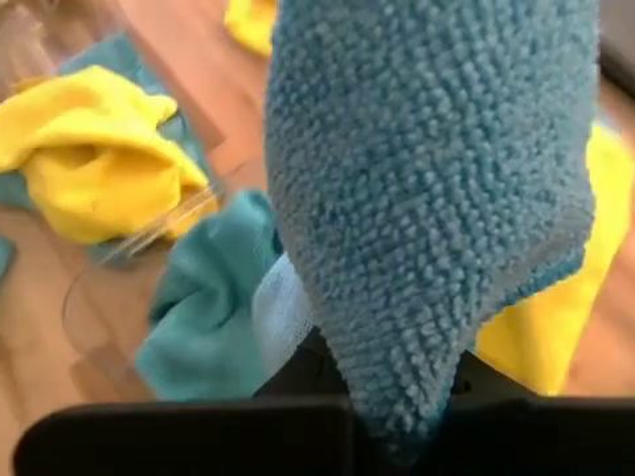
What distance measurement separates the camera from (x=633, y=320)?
335 mm

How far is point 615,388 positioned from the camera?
320 millimetres

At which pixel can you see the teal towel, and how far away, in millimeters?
[431,198], 63 millimeters

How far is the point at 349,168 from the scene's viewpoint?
6.6 centimetres

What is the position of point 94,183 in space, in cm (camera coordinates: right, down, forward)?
(-17.5, -4.3, 34.2)

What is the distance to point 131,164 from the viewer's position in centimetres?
34.6

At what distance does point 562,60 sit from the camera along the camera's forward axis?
63 mm

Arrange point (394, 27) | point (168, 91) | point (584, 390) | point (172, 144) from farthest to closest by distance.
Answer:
point (168, 91)
point (172, 144)
point (584, 390)
point (394, 27)

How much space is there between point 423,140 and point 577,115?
26mm

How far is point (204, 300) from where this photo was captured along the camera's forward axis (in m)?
0.291

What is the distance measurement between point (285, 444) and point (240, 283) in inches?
10.19

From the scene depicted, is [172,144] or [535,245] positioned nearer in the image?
[535,245]

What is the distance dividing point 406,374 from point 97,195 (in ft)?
1.106

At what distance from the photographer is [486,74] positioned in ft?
0.198

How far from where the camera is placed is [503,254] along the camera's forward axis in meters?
0.065

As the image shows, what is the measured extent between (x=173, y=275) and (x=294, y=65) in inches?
9.92

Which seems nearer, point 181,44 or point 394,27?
point 394,27

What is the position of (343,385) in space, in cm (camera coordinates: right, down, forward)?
(0.4, 2.2, 6.3)
